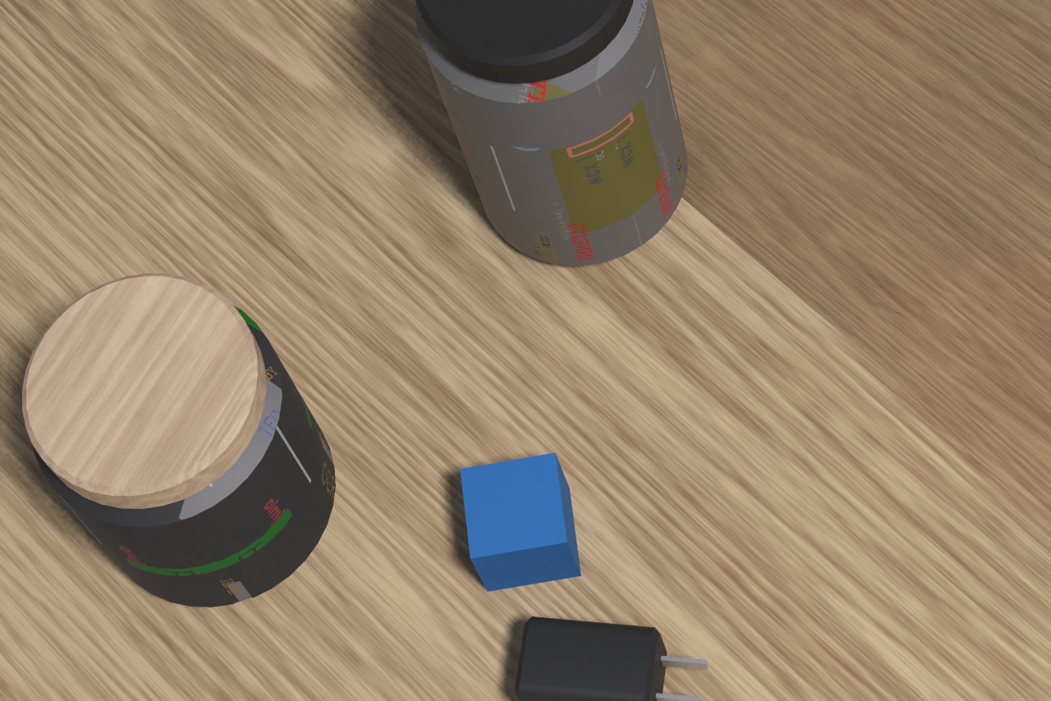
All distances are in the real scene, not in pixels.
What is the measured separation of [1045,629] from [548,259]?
216mm

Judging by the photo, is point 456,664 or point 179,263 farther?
point 179,263

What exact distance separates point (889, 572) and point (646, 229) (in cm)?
14.9

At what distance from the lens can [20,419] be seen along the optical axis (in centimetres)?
98.4

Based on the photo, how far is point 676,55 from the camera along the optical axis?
1004 millimetres

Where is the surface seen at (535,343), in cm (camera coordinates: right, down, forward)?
(0.4, -0.2, 96.4)

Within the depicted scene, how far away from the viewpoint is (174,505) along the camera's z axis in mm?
863

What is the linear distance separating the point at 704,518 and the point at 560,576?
53 mm

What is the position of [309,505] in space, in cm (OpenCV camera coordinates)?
(-7.2, 5.2, 92.0)

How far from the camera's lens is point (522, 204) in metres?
0.931

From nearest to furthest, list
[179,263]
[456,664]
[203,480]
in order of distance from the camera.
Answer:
1. [203,480]
2. [456,664]
3. [179,263]

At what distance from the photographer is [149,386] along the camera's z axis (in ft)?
2.835

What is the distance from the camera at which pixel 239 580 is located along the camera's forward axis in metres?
0.918

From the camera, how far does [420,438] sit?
0.955m

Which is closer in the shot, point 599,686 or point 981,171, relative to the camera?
point 599,686

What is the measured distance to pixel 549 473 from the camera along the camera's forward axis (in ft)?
2.974

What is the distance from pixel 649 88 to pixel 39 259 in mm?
254
